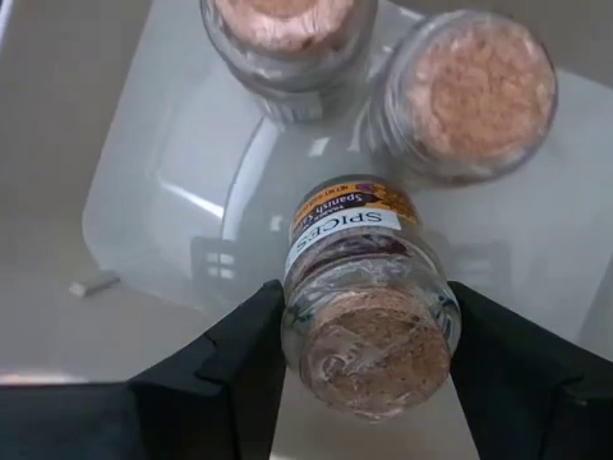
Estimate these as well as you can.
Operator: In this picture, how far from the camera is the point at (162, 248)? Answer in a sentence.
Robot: It's roughly 14.5 centimetres from the lens.
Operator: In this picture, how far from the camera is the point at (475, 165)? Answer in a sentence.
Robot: It's roughly 8.2 centimetres from the lens.
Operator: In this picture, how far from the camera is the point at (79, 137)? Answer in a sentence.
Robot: It's roughly 13.1 centimetres from the lens.
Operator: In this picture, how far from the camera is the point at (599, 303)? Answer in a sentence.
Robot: It's roughly 13.7 centimetres from the lens.
